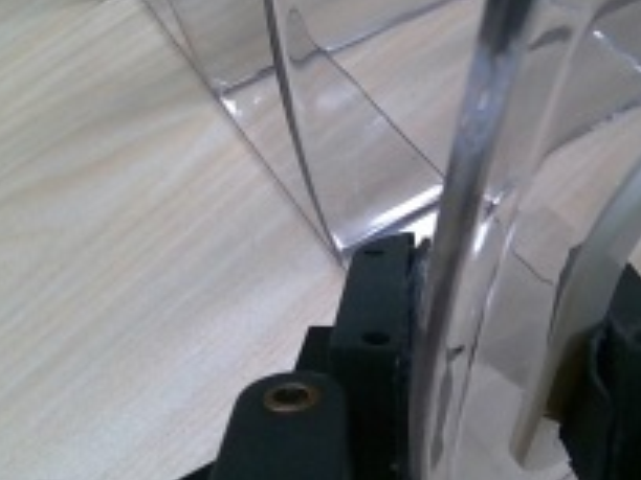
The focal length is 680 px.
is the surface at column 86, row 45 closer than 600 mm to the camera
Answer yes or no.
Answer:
Yes.
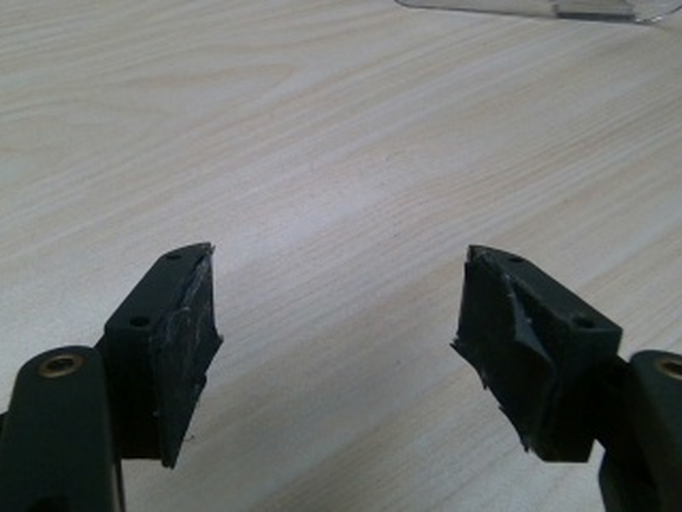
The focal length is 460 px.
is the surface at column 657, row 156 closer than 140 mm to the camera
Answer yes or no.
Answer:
No.
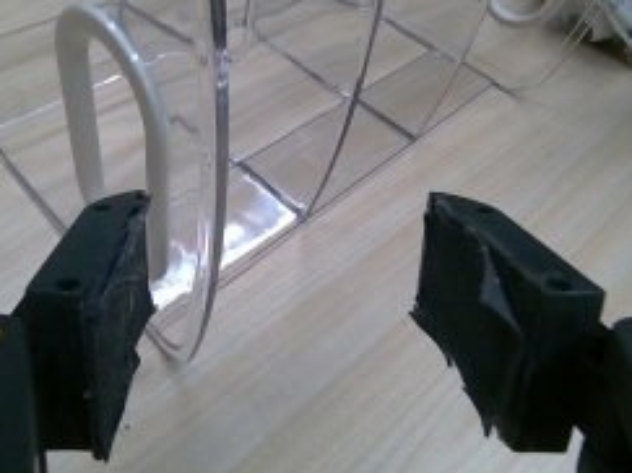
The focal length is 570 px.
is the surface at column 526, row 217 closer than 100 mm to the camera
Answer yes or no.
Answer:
No.
